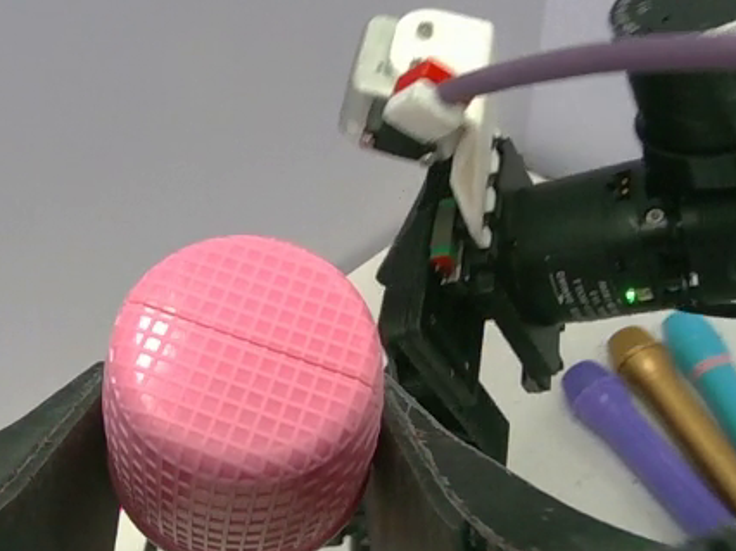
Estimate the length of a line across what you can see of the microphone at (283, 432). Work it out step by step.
Physical span ≈ 4.0 cm
Edge pixels: (106, 432), (379, 432)
Apparent span = 379 - 106 = 273 px
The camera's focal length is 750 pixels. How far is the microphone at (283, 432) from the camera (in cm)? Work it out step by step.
Distance = focal length · physical span / apparent span = 750 · 4.0 / 273 = 11.0 cm
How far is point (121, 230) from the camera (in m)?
0.623
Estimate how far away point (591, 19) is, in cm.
83.9
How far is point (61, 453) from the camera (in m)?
0.100
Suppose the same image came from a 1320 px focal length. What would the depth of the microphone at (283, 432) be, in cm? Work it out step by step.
Distance = focal length · physical span / apparent span = 1320 · 4.0 / 273 = 19.3 cm
